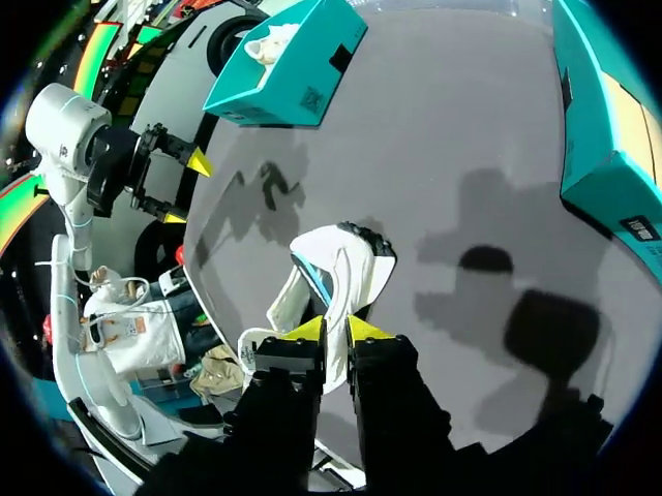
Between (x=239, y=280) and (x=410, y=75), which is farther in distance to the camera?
(x=239, y=280)

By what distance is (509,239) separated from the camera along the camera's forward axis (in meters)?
0.190

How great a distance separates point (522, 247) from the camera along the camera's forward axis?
179mm

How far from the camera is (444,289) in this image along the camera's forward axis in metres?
0.234

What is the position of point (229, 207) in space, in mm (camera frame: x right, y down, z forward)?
(-291, -85, 546)

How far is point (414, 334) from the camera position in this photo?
0.250 meters

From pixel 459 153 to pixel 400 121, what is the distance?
100 mm

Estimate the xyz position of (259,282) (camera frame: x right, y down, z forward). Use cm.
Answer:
(-16.4, 9.5, 44.2)

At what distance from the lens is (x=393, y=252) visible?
0.901ft

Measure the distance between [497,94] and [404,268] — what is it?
278 mm

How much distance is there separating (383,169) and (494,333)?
0.260 meters

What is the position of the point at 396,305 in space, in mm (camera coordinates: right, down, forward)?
(79, 87, 269)

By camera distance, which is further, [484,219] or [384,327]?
[384,327]

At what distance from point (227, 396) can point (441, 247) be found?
4.301 feet

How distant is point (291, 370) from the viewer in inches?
2.76

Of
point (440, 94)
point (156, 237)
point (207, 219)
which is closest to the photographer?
point (440, 94)

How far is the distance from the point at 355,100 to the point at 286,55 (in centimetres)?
14.4

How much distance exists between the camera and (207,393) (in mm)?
848

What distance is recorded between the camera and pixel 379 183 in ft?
0.961

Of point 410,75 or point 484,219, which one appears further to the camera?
point 410,75

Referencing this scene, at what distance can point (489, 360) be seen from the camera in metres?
0.187

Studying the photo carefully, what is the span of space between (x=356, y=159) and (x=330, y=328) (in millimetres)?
239

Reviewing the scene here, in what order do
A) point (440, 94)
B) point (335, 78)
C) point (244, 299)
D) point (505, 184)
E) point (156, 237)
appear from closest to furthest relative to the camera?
point (505, 184) < point (440, 94) < point (335, 78) < point (244, 299) < point (156, 237)
